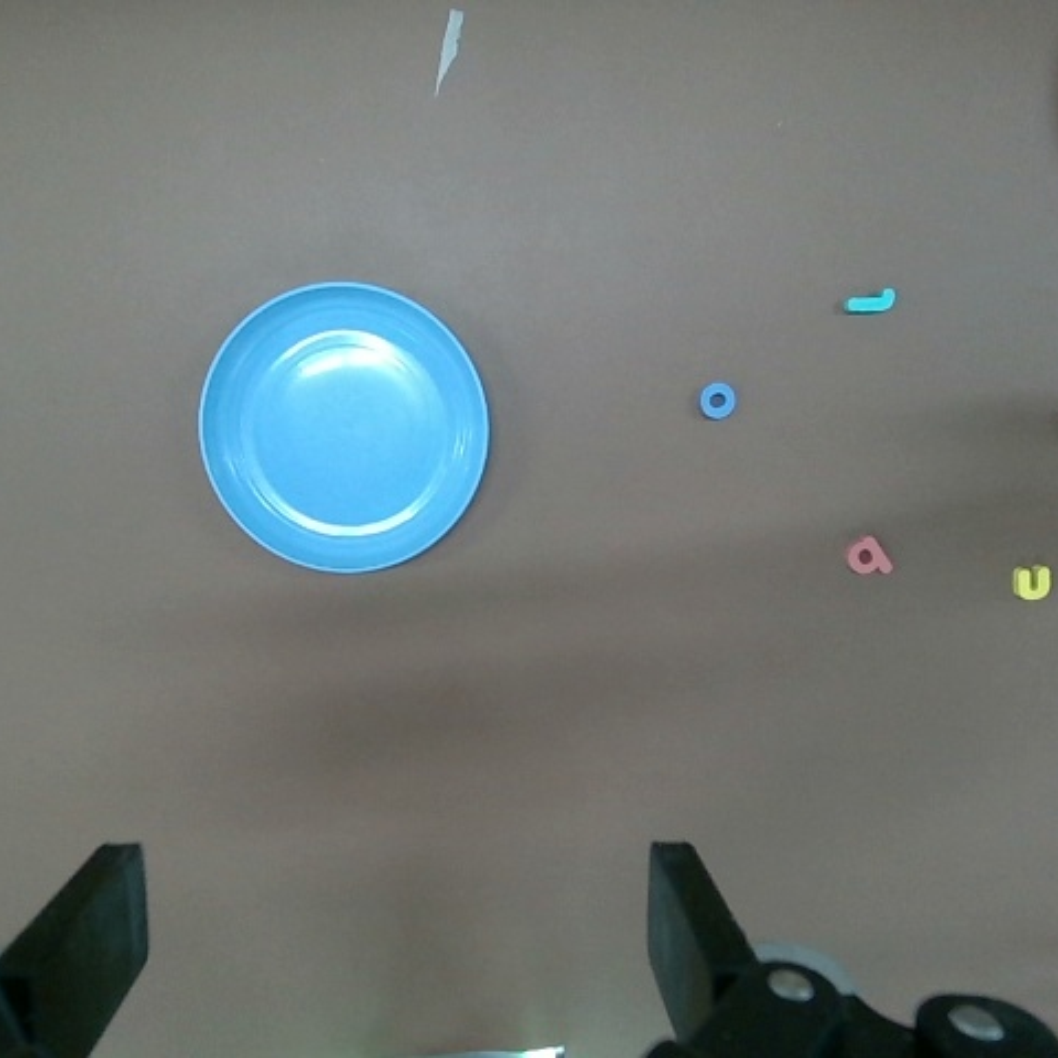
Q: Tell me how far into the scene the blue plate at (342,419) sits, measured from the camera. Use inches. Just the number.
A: 23.6
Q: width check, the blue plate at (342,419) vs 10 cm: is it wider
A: yes
